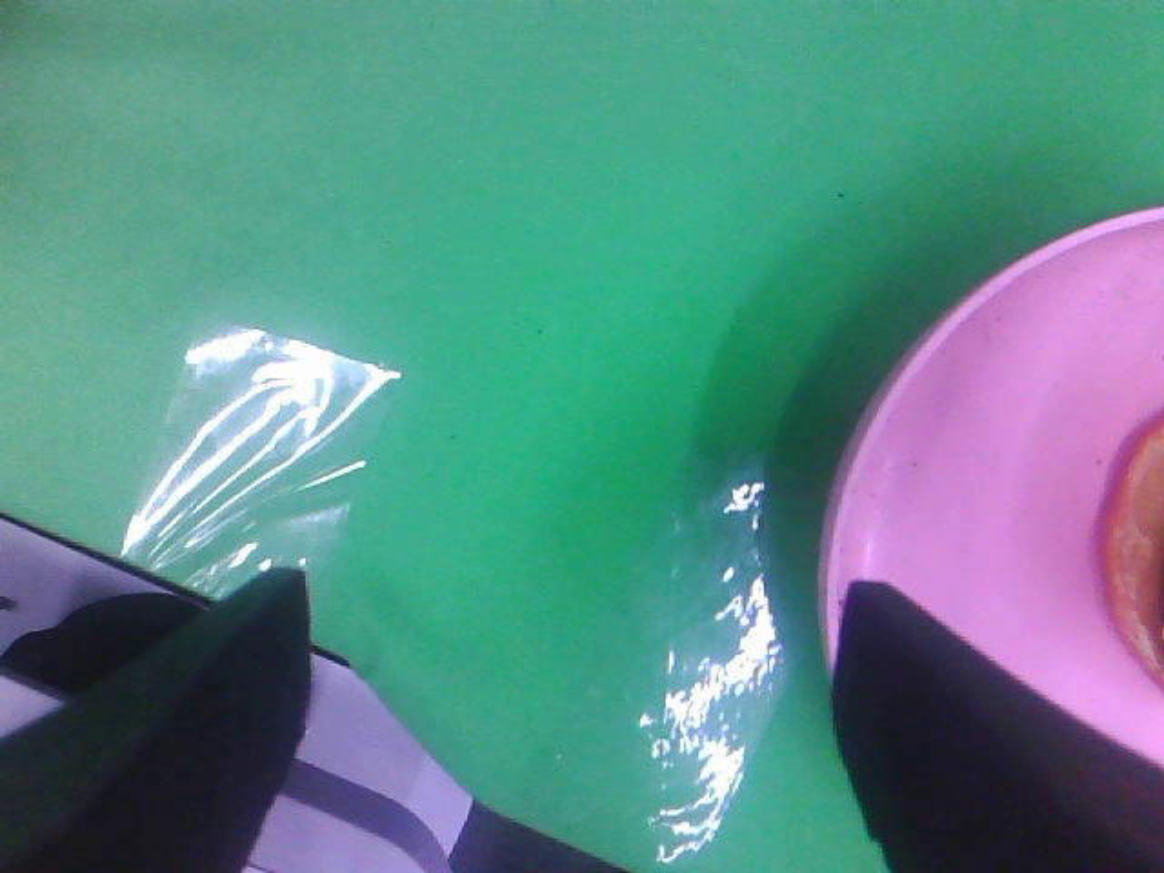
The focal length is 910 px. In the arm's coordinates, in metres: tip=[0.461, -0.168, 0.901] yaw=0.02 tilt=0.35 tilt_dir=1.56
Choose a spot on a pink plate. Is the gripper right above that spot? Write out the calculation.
Pink plate: at (963, 528)
Where the gripper would land: (565, 512)
Error right in the image ≈ 0.109 m
Error up in the image ≈ -0.004 m
Image right, in the arm's axes = (cos(yaw), sin(yaw)) = (cos(0.02), sin(0.02)) = (1.000, 0.020)
Image up, in the arm's axes = (-sin(yaw), cos(yaw)) = (-0.020, 1.000)
Move = error right · image right + error up · image up = 0.109 · (1.000, 0.020) + (-0.004) · (-0.020, 1.000) = (0.109, -0.002) m
Target = tip + move = (0.461, -0.168) + (0.109, -0.002) = (0.570, -0.170) m
Distance to move = √(0.109² + (-0.002)²) = 0.109 m
Lined up (within 0.02 m)? 0.109 ≥ 0.02, so no
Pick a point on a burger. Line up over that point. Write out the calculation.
Burger: at (1135, 546)
Where the gripper would land: (565, 512)
Error right in the image ≈ 0.157 m
Error up in the image ≈ -0.009 m
Image right, in the arm's axes = (cos(yaw), sin(yaw)) = (cos(0.02), sin(0.02)) = (1.000, 0.020)
Image up, in the arm's axes = (-sin(yaw), cos(yaw)) = (-0.020, 1.000)
Move = error right · image right + error up · image up = 0.157 · (1.000, 0.020) + (-0.009) · (-0.020, 1.000) = (0.157, -0.006) m
Target = tip + move = (0.461, -0.168) + (0.157, -0.006) = (0.618, -0.174) m
Distance to move = √(0.157² + (-0.006)²) = 0.157 m
Lined up before the move (within 0.02 m)? 0.157 ≥ 0.02, so no
